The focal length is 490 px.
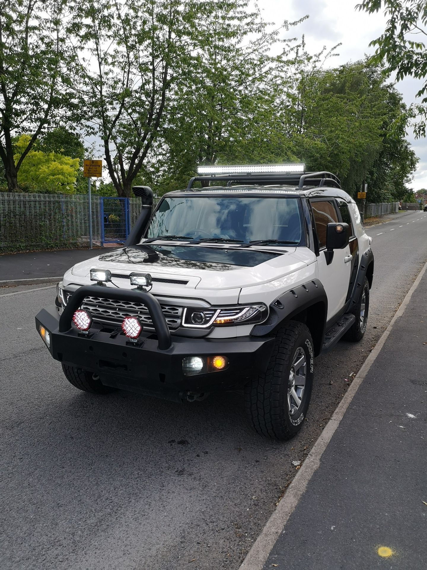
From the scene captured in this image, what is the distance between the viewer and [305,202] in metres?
4.47

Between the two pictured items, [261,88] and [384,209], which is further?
[384,209]

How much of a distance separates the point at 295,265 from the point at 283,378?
92cm

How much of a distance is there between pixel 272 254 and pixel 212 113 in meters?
16.8

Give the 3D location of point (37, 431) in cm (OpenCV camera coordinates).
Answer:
(-138, 115, 387)

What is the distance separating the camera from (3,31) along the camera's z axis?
17.8 meters

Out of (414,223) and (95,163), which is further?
(414,223)

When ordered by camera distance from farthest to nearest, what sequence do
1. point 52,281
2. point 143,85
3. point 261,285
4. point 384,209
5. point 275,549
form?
1. point 384,209
2. point 143,85
3. point 52,281
4. point 261,285
5. point 275,549

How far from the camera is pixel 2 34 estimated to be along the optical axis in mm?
17891

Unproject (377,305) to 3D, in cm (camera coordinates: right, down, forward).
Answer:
(299, 36, 900)

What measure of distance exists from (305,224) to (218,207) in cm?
83

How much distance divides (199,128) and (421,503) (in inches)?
734

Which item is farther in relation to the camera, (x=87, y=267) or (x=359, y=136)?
(x=359, y=136)

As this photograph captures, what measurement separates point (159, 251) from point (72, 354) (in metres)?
1.20

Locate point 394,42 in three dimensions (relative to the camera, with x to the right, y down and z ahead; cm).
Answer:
(290, -389, 793)

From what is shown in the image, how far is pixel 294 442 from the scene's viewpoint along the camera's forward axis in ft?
12.2

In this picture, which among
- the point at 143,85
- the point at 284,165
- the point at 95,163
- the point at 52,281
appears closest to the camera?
the point at 284,165

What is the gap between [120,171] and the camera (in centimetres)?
2219

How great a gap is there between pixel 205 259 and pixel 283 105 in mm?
24994

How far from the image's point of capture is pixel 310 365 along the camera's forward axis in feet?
12.7

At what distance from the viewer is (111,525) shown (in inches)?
109

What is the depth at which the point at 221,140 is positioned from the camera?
21000 millimetres

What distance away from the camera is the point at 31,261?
48.3ft
